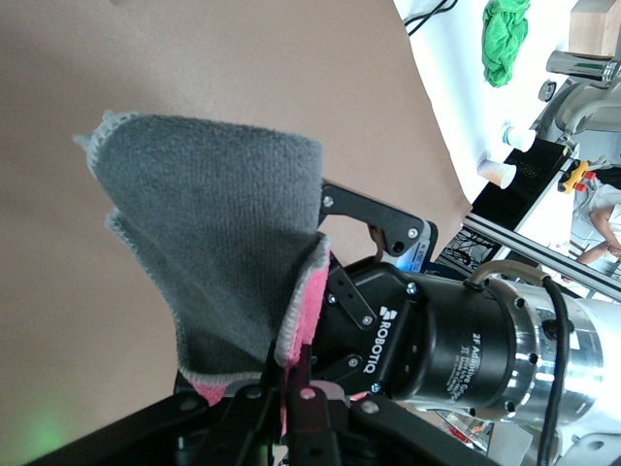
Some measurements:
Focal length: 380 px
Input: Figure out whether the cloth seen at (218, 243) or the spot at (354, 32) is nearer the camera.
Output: The cloth seen at (218, 243), it seems.
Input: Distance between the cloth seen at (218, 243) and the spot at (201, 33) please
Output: About 0.432 m.
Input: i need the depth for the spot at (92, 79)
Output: Roughly 0.427 m from the viewpoint.
